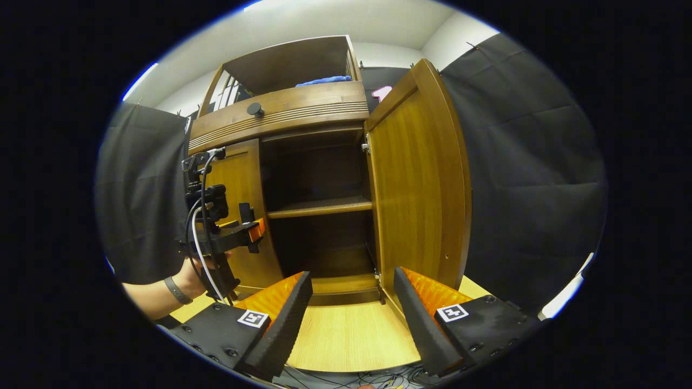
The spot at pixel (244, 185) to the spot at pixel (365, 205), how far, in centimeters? about 32.5 cm
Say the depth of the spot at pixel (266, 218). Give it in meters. about 0.415 m
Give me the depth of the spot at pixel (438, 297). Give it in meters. about 0.081 m
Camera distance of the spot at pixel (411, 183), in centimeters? about 21.8 cm
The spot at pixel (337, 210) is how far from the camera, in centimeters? about 43.1 cm
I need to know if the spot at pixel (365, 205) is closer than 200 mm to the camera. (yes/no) no
